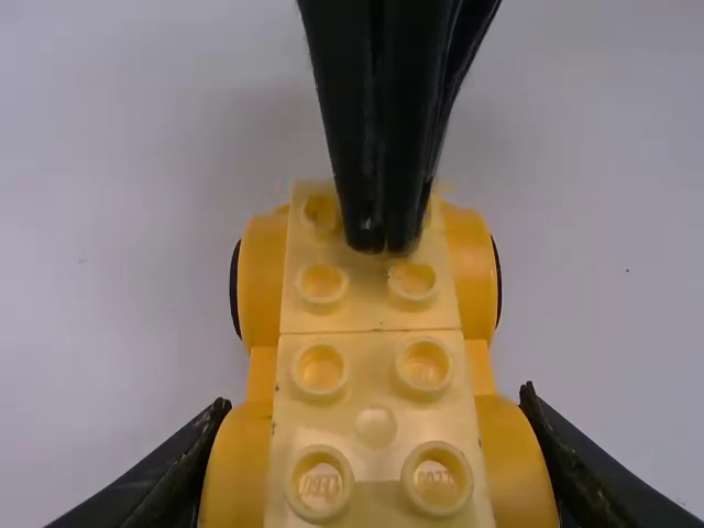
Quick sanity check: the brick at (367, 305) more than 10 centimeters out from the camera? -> No.
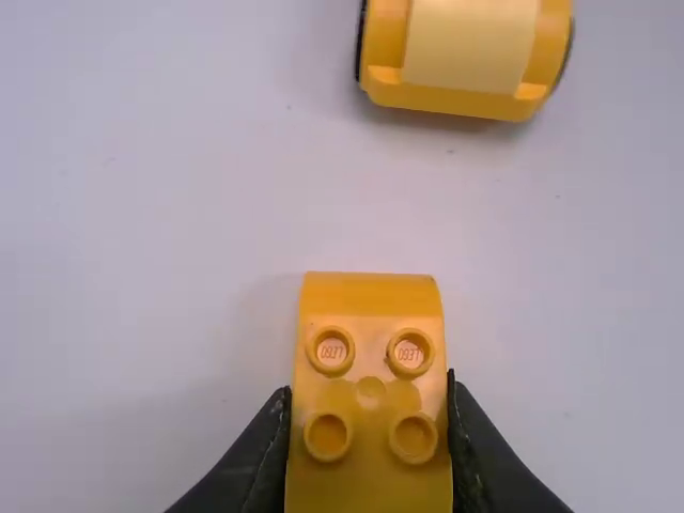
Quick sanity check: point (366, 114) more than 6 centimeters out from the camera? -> Yes.
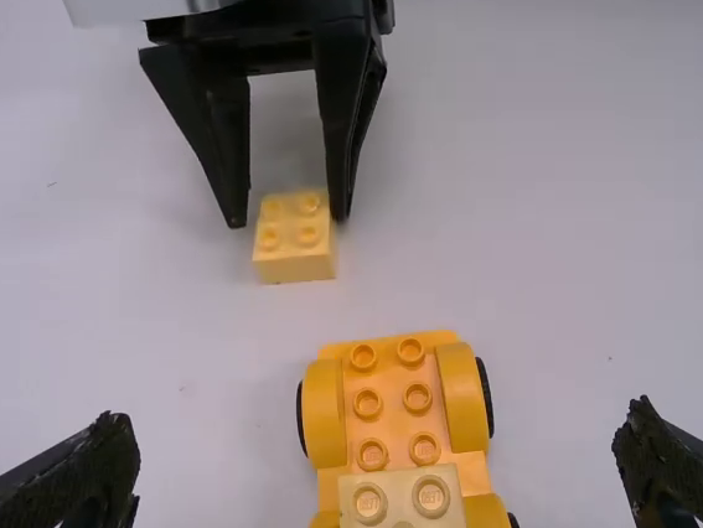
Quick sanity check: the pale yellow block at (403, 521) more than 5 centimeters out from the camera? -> Yes.
